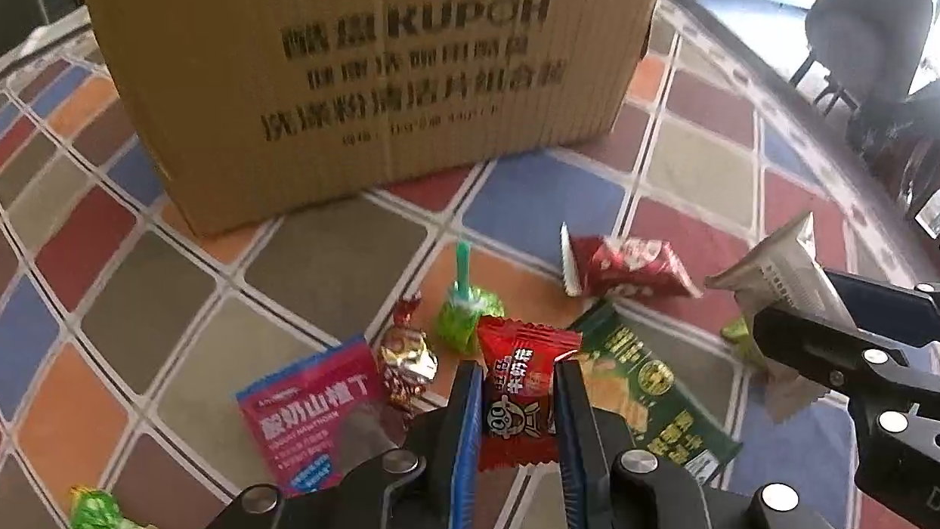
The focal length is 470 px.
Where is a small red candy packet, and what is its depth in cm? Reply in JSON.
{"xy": [518, 391], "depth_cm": 10.9}
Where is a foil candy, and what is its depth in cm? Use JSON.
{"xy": [406, 359], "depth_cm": 15.6}
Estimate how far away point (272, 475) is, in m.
0.140
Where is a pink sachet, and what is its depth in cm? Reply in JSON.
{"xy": [312, 414], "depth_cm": 14.2}
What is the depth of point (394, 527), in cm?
6.2
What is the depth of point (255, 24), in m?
0.120
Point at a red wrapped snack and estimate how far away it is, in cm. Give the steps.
Pixel: (629, 263)
Endpoints: (632, 237), (632, 296)
Apparent size = 296 - 237 = 59 px
Actual size ≈ 2.5 cm
Depth = focal length × actual size / apparent size = 470 × 2.5 / 59 = 19.9 cm
